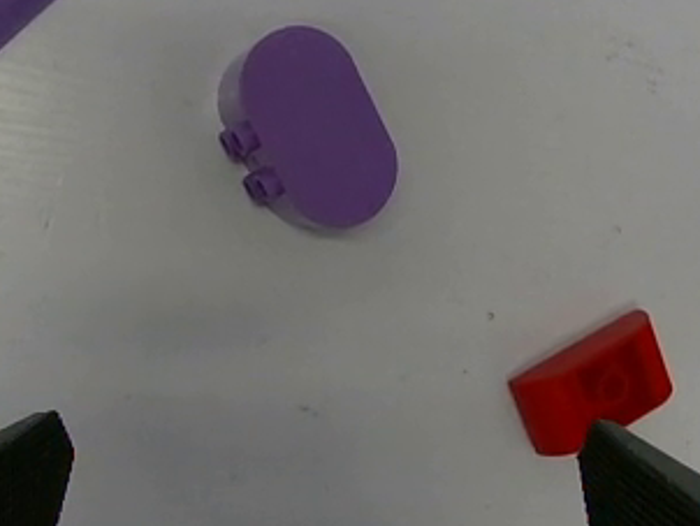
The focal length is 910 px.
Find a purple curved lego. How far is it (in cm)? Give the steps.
Position in the image: (304, 130)
Edges: (258, 43), (349, 225)
Size in the image = √((349 − 258)² + (225 − 43)²) = 203 px
Actual size ≈ 6.0 cm
Distance from the camera = focal length × actual size ÷ size in the image = 910 × 6.0 ÷ 203 = 26.9 cm
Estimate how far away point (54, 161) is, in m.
0.275
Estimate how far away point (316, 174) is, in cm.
27.3
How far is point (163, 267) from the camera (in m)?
0.290
